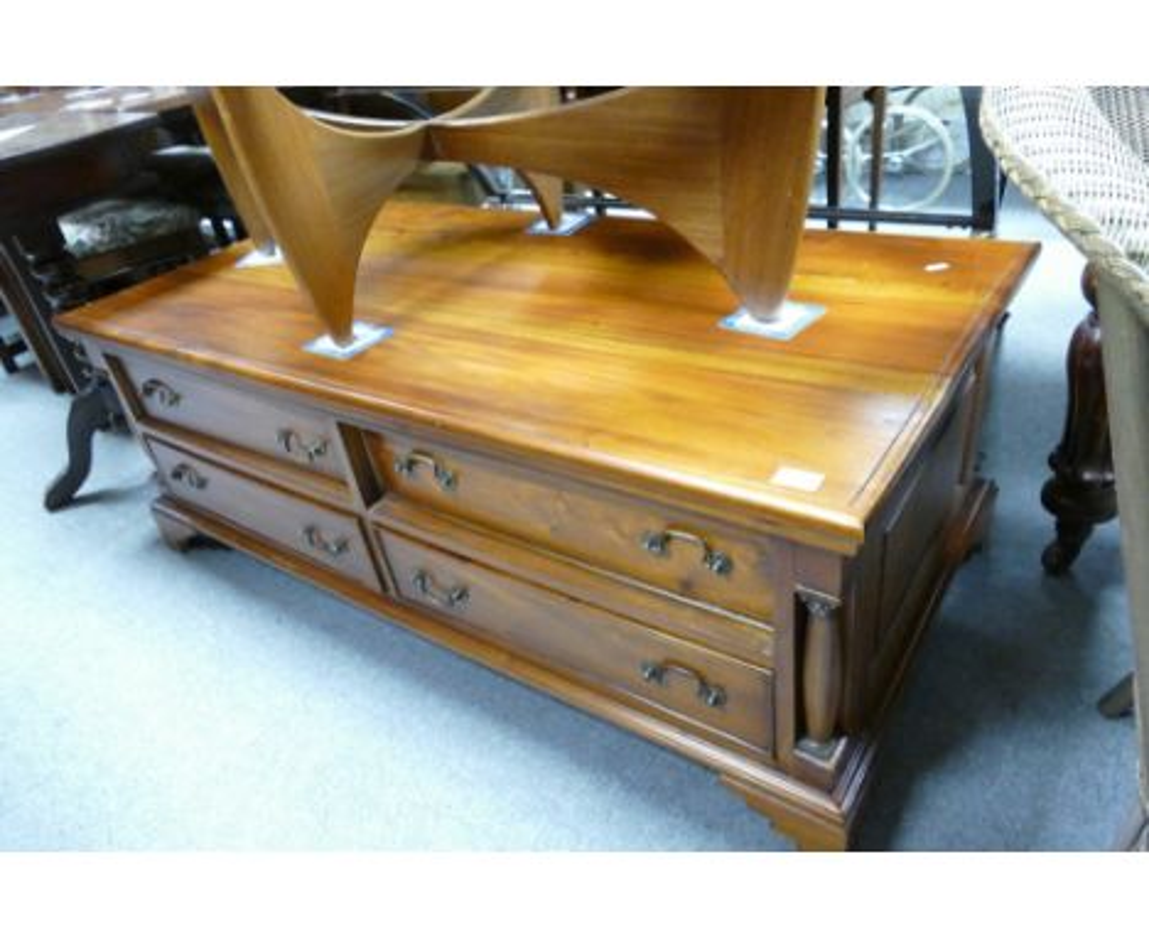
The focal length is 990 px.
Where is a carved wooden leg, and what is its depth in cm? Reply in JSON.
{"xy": [1081, 448], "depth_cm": 129.0}
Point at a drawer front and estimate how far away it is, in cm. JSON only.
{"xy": [583, 524], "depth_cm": 104.7}
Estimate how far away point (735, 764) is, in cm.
108.9
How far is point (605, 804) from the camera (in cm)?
121.2
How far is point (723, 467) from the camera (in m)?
0.898
